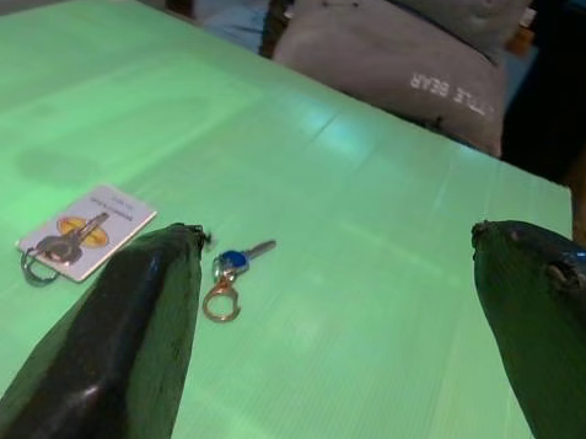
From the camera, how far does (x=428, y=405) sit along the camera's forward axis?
283 millimetres

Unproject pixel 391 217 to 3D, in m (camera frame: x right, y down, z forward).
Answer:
(0.081, -0.002, 0.402)

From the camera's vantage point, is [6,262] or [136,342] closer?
[136,342]

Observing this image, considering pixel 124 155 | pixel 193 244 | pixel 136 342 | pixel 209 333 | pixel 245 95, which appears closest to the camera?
pixel 136 342

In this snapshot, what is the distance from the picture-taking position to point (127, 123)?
420 millimetres

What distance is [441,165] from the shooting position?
0.481 meters

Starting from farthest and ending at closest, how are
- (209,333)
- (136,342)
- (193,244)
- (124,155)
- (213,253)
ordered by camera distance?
(124,155)
(213,253)
(209,333)
(193,244)
(136,342)

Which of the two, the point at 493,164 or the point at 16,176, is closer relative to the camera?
the point at 16,176

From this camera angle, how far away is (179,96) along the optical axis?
1.541 feet

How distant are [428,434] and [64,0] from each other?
61.5 cm

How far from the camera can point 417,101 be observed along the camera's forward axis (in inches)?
29.72

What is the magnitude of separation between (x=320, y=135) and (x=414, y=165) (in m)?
0.096

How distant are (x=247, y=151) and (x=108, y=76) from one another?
164mm

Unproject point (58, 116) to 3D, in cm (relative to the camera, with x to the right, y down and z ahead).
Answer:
(-19.5, -8.6, 40.8)

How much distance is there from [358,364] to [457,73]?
2.016 feet

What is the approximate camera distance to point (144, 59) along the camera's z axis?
50.9cm

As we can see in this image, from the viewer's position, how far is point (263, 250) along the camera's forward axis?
34.2 centimetres

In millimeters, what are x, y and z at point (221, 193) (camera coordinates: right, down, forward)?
(-54, -20, 379)

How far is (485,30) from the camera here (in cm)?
77.6

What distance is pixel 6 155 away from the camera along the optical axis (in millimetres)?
360

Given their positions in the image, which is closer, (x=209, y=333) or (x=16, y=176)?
(x=209, y=333)

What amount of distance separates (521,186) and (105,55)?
44.1 cm

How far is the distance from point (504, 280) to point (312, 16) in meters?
0.791
